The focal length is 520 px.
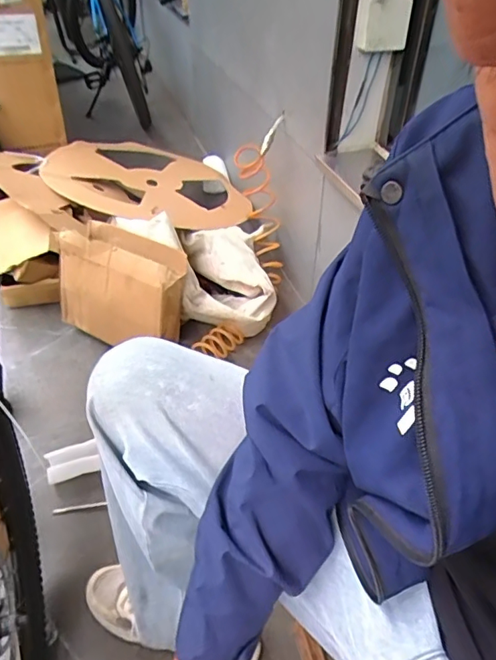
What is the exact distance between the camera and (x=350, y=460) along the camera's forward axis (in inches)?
14.53

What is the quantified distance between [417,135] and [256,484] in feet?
0.952

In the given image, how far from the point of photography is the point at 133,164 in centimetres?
150.5

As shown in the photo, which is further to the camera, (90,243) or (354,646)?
(90,243)

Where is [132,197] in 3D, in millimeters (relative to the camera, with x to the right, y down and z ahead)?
(-325, -373, 1435)

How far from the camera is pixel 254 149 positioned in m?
1.227

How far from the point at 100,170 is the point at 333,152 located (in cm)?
71.1

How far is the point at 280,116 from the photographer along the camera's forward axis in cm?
115.9

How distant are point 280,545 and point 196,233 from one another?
981mm

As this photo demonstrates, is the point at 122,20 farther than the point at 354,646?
Yes

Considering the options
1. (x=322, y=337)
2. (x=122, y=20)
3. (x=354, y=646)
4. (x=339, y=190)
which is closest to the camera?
(x=322, y=337)

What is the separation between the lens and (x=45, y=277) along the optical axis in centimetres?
125.1

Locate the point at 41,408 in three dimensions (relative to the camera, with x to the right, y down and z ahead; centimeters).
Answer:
(-44.0, 16.6, 109.9)

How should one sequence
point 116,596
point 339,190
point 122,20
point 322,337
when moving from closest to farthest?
1. point 322,337
2. point 116,596
3. point 339,190
4. point 122,20

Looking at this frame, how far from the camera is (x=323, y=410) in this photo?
0.383m

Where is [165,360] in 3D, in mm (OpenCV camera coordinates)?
(-83, 31, 518)

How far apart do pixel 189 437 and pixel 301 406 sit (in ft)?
0.489

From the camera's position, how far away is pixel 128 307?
113.7 cm

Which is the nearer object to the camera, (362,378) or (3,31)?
(362,378)

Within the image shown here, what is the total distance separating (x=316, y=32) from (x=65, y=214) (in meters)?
0.797

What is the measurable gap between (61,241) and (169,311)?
0.280 metres

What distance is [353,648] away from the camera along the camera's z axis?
17.39 inches

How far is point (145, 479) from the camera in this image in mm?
523
